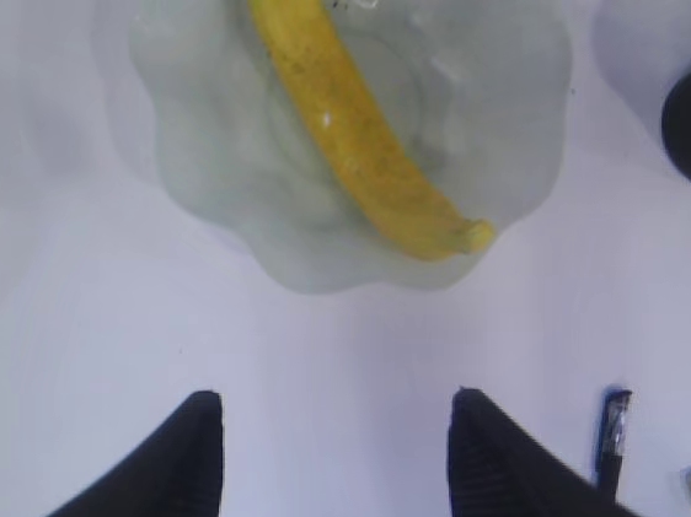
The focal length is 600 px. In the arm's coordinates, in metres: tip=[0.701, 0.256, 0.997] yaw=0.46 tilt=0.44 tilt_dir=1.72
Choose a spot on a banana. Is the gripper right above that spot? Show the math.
Banana: at (321, 79)
Spot straight below the gripper: (274, 347)
Error right in the picture: about 0.020 m
Error up in the picture: about 0.141 m
Picture right, in the arm's axes = (cos(yaw), sin(yaw)) = (cos(0.46), sin(0.46)) = (0.896, 0.444)
Picture up, in the arm's axes = (-sin(yaw), cos(yaw)) = (-0.444, 0.896)
Move = error right * picture right + error up * picture up = 0.020 * (0.896, 0.444) + 0.141 * (-0.444, 0.896) = (-0.045, 0.135) m
Target = tip + move = (0.701, 0.256) + (-0.045, 0.135) = (0.656, 0.391) m
Distance to move = sqrt((-0.045)^2 + 0.135^2) = 0.142 m
Lined up (within 0.02 m)? 0.142 >= 0.02, so no
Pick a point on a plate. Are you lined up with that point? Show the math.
Plate: at (466, 76)
Spot straight below the gripper: (274, 347)
Error right in the picture: about 0.108 m
Error up in the picture: about 0.156 m
Picture right, in the arm's axes = (cos(yaw), sin(yaw)) = (cos(0.46), sin(0.46)) = (0.896, 0.444)
Picture up, in the arm's axes = (-sin(yaw), cos(yaw)) = (-0.444, 0.896)
Move = error right * picture right + error up * picture up = 0.108 * (0.896, 0.444) + 0.156 * (-0.444, 0.896) = (0.028, 0.188) m
Target = tip + move = (0.701, 0.256) + (0.028, 0.188) = (0.729, 0.444) m
Distance to move = sqrt(0.028^2 + 0.188^2) = 0.190 m
Lined up (within 0.02 m)? 0.190 >= 0.02, so no
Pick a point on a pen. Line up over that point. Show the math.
Pen: at (616, 402)
Spot straight below the gripper: (274, 347)
Error right in the picture: about 0.201 m
Error up in the picture: about -0.031 m
Picture right, in the arm's axes = (cos(yaw), sin(yaw)) = (cos(0.46), sin(0.46)) = (0.896, 0.444)
Picture up, in the arm's axes = (-sin(yaw), cos(yaw)) = (-0.444, 0.896)
Move = error right * picture right + error up * picture up = 0.201 * (0.896, 0.444) + (-0.031) * (-0.444, 0.896) = (0.194, 0.061) m
Target = tip + move = (0.701, 0.256) + (0.194, 0.061) = (0.895, 0.317) m
Distance to move = sqrt(0.194^2 + 0.061^2) = 0.203 m
Lined up before moving (within 0.02 m)? 0.203 >= 0.02, so no
